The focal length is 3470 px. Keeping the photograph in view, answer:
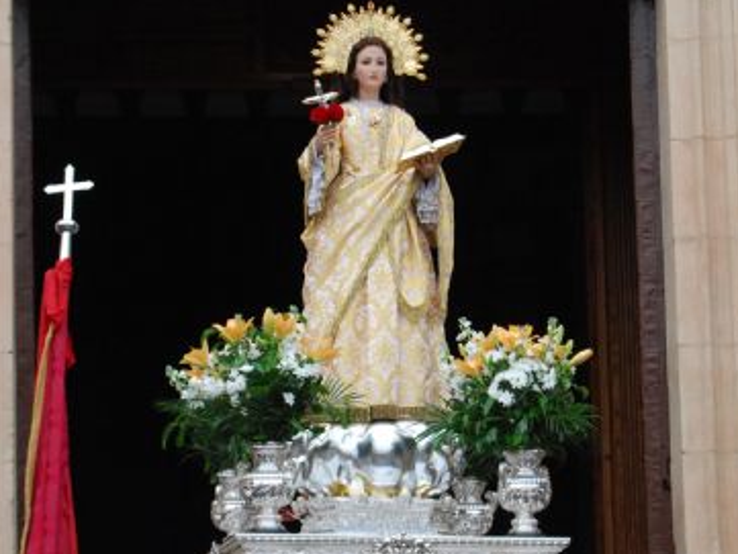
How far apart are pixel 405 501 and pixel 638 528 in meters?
4.68

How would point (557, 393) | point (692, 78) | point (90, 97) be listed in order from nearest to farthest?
point (557, 393) → point (692, 78) → point (90, 97)

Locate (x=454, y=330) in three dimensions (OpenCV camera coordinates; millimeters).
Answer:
(651, 403, 26293)

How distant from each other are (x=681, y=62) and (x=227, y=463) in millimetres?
4210

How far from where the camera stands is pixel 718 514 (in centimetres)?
1878

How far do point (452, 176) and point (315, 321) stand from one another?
31.0 ft

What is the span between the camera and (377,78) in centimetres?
1772

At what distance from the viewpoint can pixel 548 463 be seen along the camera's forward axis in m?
24.8

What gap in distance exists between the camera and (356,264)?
17440mm

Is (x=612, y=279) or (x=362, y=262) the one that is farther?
(x=612, y=279)

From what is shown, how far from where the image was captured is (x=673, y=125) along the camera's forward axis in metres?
19.1

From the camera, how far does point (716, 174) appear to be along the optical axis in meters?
19.1

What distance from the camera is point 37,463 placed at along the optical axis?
12979mm

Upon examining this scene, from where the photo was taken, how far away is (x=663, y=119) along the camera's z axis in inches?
761

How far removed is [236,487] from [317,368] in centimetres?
70

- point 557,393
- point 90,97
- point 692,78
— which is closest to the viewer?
point 557,393

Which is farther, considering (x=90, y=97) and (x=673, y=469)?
(x=90, y=97)

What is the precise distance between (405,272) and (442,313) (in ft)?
1.03

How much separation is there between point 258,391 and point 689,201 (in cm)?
374

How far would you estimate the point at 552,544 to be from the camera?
52.5 feet

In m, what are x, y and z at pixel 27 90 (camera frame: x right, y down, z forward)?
(-1.88, -1.03, 19.14)

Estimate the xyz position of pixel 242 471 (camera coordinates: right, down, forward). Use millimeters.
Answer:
(-597, 915, 16319)
